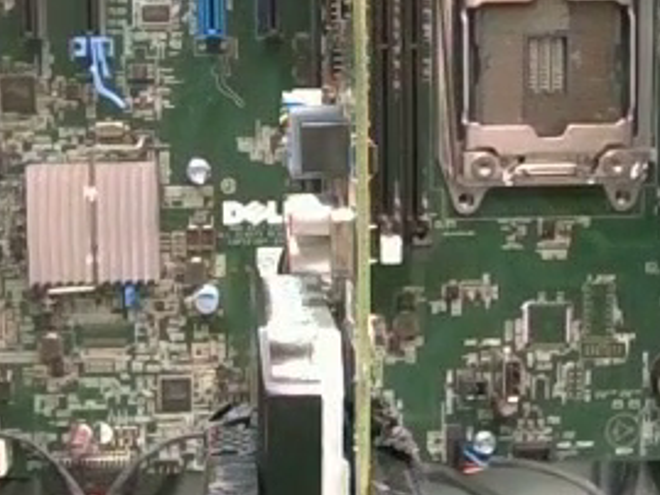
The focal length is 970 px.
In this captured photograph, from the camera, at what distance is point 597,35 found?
33.6 cm

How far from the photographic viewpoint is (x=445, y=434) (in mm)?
356

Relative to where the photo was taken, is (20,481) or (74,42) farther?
(20,481)

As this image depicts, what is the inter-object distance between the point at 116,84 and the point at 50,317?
0.08 m

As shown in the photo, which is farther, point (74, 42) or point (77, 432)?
point (77, 432)

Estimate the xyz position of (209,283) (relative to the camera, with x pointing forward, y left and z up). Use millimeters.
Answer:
(339, 42, -12)

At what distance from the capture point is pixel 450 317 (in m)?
0.35

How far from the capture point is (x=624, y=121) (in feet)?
1.12

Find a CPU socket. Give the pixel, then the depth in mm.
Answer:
(548, 62), 336 mm

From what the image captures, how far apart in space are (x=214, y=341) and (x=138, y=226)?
0.05 meters

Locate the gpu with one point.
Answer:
[307, 292]

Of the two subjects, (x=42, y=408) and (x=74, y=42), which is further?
(x=42, y=408)

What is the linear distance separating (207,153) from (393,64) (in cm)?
7.1

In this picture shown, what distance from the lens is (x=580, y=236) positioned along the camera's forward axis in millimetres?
350

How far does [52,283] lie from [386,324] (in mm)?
117

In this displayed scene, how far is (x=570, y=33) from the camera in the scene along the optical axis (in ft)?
1.10

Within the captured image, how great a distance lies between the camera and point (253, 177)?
33.4 centimetres

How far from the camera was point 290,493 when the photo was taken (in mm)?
122

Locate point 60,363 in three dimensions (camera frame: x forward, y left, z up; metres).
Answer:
(0.337, 0.095, -0.040)
